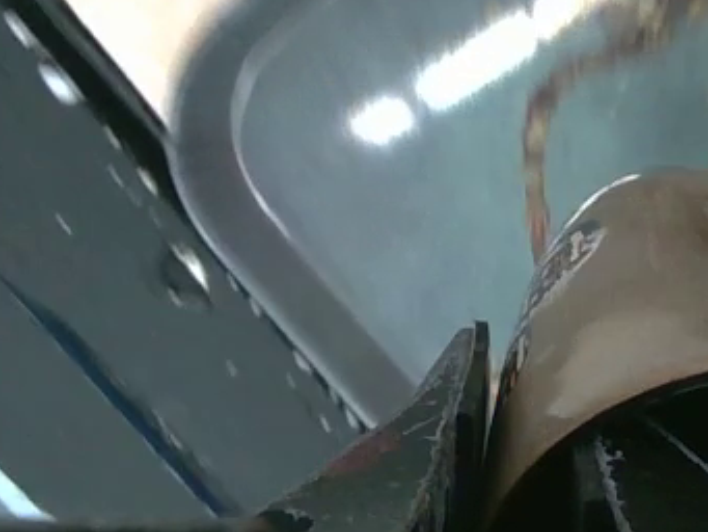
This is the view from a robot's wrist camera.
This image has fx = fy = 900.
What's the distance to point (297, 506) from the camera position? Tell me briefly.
Estimated at 8.3 cm.
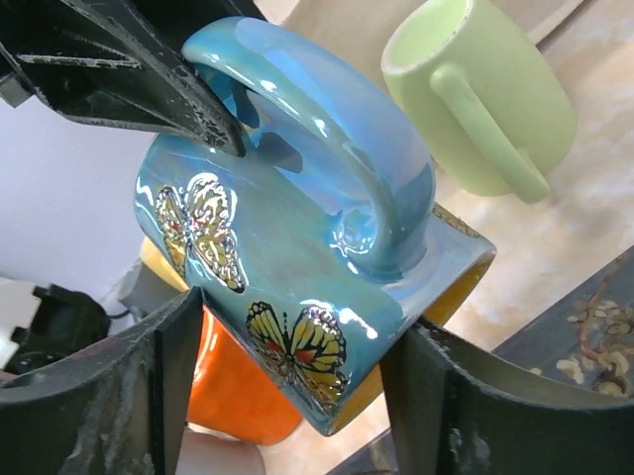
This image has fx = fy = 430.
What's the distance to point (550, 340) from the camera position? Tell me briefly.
Estimated at 19.9 cm.
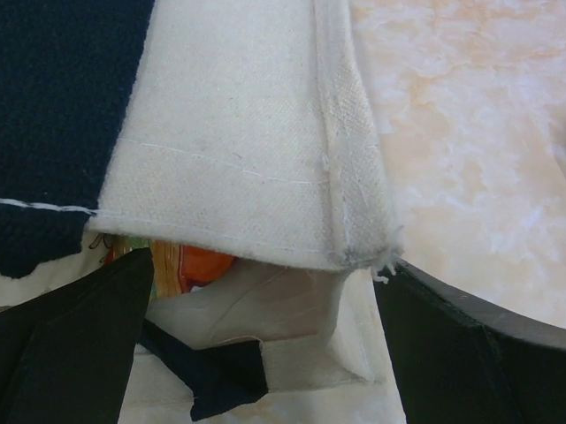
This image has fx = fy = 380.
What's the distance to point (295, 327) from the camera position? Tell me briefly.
Estimated at 21.2 cm.
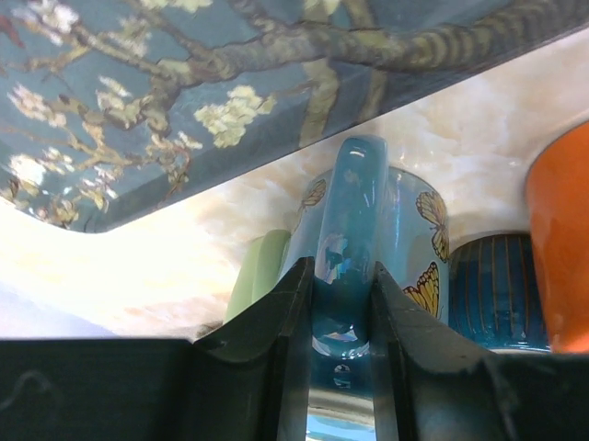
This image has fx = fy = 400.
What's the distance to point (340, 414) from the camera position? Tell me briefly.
Estimated at 12.9 cm.
